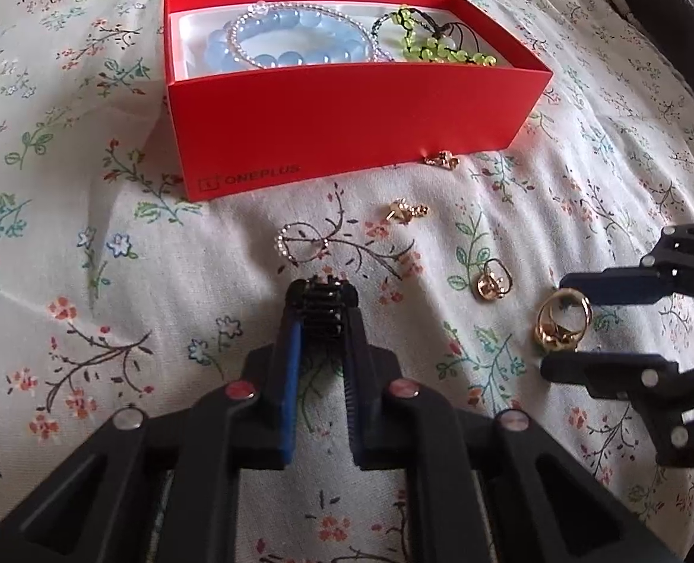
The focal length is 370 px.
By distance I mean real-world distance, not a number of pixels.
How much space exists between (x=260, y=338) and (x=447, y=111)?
0.395 feet

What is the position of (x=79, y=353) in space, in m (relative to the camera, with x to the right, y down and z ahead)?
(-0.088, 0.028, 0.097)

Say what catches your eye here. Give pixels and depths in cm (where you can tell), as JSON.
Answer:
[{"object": "gold earring", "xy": [406, 210], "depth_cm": 15.1}, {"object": "clear beaded ring", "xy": [299, 241]}, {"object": "red box", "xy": [335, 122], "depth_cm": 12.5}]

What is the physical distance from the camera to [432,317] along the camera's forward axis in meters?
0.136

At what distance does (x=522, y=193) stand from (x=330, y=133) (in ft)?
0.359

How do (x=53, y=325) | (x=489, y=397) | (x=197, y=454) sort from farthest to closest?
(x=489, y=397) > (x=53, y=325) > (x=197, y=454)

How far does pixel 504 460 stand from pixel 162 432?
2.86 inches

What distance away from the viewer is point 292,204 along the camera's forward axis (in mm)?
142

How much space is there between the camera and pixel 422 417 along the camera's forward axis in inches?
2.88

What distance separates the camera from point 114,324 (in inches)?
4.11

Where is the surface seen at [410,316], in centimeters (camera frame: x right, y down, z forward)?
(2.4, 1.3, 13.4)

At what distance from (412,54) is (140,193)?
142mm

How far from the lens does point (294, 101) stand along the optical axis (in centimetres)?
10.9

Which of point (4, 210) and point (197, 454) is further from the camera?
point (4, 210)

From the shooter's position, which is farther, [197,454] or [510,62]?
[510,62]

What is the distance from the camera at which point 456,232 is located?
154 millimetres

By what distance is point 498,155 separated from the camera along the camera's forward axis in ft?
0.604

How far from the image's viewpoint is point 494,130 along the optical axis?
0.556ft
